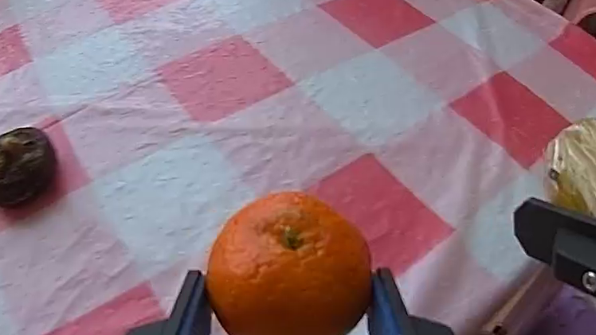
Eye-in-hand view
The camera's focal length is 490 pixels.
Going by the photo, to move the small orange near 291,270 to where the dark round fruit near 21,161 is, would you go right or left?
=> left
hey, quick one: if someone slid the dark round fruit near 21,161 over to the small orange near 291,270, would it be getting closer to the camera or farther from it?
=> closer
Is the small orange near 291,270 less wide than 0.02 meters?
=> No
